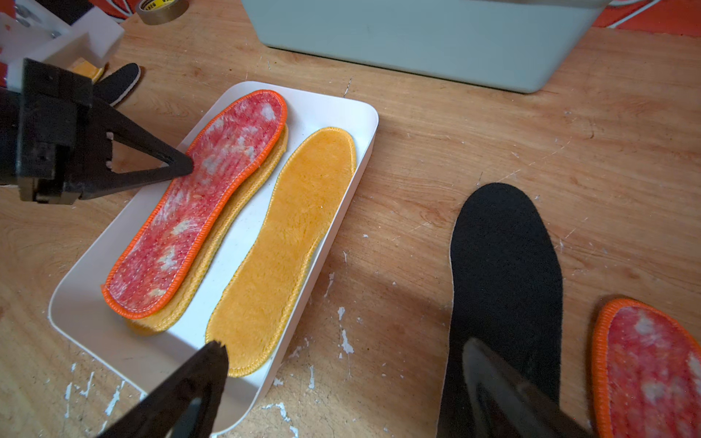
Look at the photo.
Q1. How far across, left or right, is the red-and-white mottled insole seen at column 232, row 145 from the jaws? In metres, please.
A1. 0.122 metres to the left, roughly.

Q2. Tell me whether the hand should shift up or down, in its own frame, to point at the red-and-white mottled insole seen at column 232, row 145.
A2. The gripper should go up.

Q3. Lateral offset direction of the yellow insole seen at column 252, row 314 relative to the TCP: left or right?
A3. Left, no doubt.

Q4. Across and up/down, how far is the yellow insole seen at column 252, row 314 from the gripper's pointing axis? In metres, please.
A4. Shift 0.074 metres to the left and 0.067 metres down.

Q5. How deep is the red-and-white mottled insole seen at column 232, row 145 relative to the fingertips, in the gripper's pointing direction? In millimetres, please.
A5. About 205 millimetres along the axis.

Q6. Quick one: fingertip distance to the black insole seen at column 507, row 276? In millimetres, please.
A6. approx 163 millimetres

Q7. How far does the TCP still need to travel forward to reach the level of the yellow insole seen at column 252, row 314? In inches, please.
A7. The yellow insole seen at column 252, row 314: 3.1 inches.

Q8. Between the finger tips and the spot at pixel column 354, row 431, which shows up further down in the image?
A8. In the image, the spot at pixel column 354, row 431 appears further down.

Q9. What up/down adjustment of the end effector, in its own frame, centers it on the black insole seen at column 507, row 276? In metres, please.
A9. The up/down move of the end effector in its own frame that lines it up with the black insole seen at column 507, row 276 is 0.040 metres down.

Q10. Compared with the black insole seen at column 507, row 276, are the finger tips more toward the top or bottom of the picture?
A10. The finger tips are nearer the bottom of the picture than the black insole seen at column 507, row 276.

